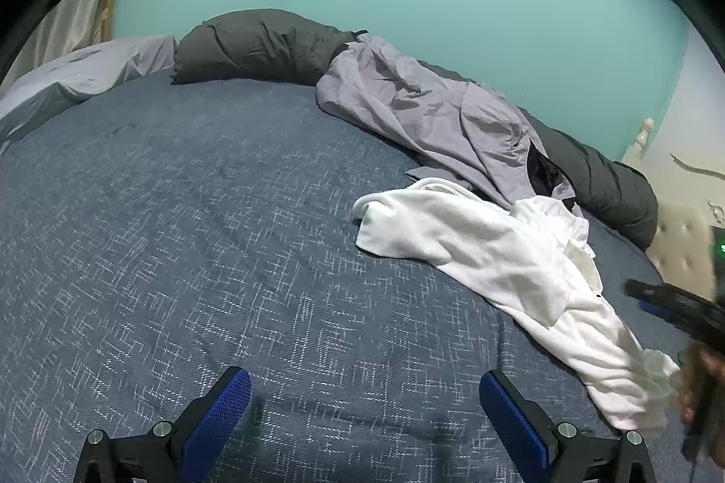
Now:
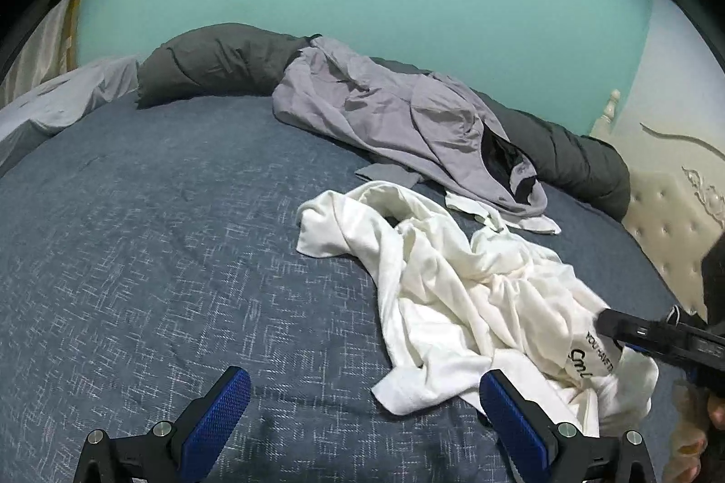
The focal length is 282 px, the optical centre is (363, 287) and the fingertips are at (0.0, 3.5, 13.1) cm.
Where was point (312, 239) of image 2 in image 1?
[377, 234]
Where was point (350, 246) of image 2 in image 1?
[415, 248]
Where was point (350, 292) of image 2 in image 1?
[412, 299]
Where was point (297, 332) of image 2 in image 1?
[356, 340]
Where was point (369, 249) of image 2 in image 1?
[434, 253]
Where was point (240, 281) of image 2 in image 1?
[289, 274]
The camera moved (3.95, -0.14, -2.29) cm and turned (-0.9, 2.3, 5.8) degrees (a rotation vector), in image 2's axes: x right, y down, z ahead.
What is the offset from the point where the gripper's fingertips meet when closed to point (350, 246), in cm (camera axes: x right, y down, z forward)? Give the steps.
In image 1: (415, 248)
Lens distortion: small
Without the rotation = (415, 248) rotated by (0.9, -2.3, -5.8) degrees = (399, 239)
Disparity in x = 399 − 350 = 49 px
Pixels from centre = 399 − 363 = 36 px
Depth = (focal length × move right − pixels from centre × move ahead) ÷ disparity = (282 × 3.95 − 36 × (-2.29)) ÷ 49 = (1113.9 − (-82.44)) ÷ 49 = 1196.34 ÷ 49 = 24.4 cm
Right of the camera = (x − centre x) × depth ÷ focal length = (350 − 363) × 24.4 ÷ 282 = -1.1 cm
Down from the camera = (y − centre y) × depth ÷ focal length = (246 − 287) × 24.4 ÷ 282 = -3.5 cm
From the fingertips = (right, down, depth) − fingertips = (-1.1, -3.5, 24.4) − (0.0, 3.5, 13.1) = (-1.1, -7.0, 11.3) cm
Between the fingers? no
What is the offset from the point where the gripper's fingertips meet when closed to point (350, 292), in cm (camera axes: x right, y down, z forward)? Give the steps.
In image 1: (412, 299)
Lens distortion: small
Without the rotation = (412, 299) rotated by (0.9, -2.3, -5.8) degrees = (401, 290)
Disparity in x = 401 − 350 = 51 px
Pixels from centre = 401 − 363 = 38 px
Depth = (focal length × move right − pixels from centre × move ahead) ÷ disparity = (282 × 3.95 − 38 × (-2.29)) ÷ 51 = (1113.9 − (-87.02)) ÷ 51 = 1200.92 ÷ 51 = 23.5 cm
Right of the camera = (x − centre x) × depth ÷ focal length = (350 − 363) × 23.5 ÷ 282 = -1.1 cm
Down from the camera = (y − centre y) × depth ÷ focal length = (292 − 287) × 23.5 ÷ 282 = 0.4 cm
From the fingertips = (right, down, depth) − fingertips = (-1.1, 0.4, 23.5) − (0.0, 3.5, 13.1) = (-1.1, -3.1, 10.4) cm
Between the fingers? no
